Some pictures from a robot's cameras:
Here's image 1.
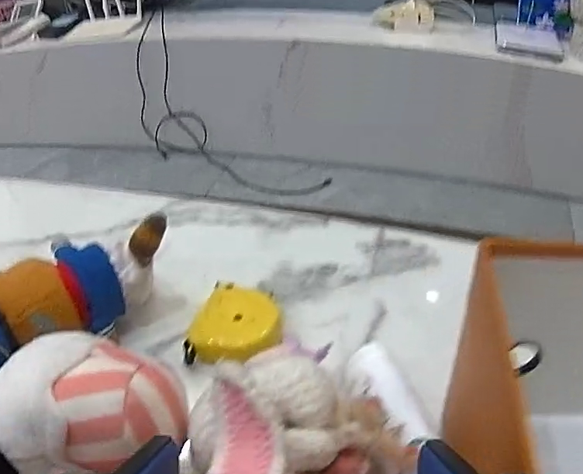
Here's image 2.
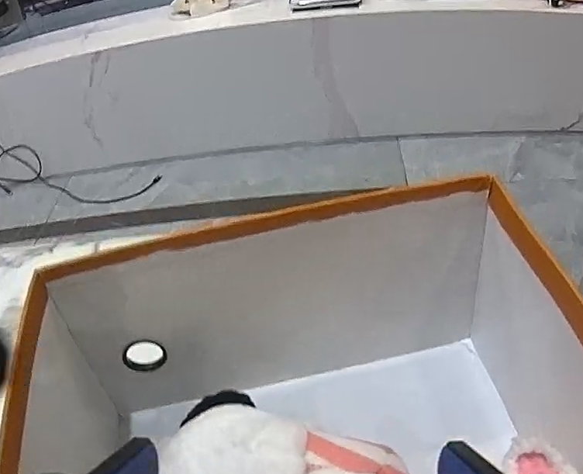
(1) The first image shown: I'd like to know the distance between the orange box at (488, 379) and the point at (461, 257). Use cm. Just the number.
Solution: 22.4
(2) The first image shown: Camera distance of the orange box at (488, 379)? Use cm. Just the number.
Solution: 19.4
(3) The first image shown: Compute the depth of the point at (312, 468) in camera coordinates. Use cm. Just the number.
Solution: 20.8
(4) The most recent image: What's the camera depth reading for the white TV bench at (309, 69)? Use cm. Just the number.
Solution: 120.9
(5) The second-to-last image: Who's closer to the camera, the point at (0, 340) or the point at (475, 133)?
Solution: point at (0, 340)
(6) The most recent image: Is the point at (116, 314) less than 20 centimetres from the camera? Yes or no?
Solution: no
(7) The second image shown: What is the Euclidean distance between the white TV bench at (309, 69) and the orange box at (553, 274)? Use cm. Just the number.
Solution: 106.5
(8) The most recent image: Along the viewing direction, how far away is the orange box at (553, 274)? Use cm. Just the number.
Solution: 21.3
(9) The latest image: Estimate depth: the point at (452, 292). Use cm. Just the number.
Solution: 29.9
